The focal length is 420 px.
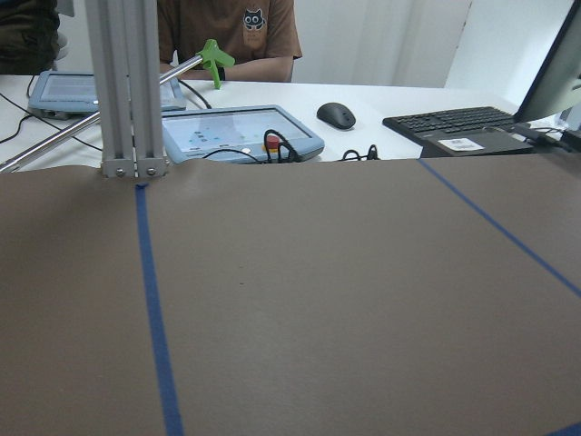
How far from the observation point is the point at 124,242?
0.390 meters

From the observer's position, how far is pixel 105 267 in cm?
36.0

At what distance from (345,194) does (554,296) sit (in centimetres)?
24.2

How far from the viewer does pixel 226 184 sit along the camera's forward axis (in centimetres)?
49.6

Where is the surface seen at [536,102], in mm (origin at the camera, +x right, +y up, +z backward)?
(432, 206, -736)

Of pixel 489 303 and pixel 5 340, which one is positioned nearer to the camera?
pixel 5 340

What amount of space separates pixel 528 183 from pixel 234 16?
1027 millimetres

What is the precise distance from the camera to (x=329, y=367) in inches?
12.13

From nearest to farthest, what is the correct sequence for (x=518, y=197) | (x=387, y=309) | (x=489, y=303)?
(x=387, y=309)
(x=489, y=303)
(x=518, y=197)

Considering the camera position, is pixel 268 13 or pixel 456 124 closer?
pixel 456 124

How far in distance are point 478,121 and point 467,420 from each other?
3.163ft

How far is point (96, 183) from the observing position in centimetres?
46.0

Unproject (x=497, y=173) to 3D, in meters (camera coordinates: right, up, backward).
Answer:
(0.310, 0.068, -0.629)

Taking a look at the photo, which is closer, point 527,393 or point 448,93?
point 527,393

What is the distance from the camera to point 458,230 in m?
0.485

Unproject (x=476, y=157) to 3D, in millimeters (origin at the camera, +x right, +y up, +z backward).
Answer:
(294, 98, -667)

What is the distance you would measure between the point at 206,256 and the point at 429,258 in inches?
8.87

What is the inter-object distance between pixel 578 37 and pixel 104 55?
73.0 cm

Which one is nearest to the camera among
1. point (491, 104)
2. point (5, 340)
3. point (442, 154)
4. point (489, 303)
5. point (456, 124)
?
point (5, 340)

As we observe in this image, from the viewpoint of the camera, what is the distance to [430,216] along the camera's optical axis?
1.645 feet

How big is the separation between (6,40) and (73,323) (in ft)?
3.821

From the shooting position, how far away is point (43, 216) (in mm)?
402

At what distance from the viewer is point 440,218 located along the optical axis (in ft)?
1.649
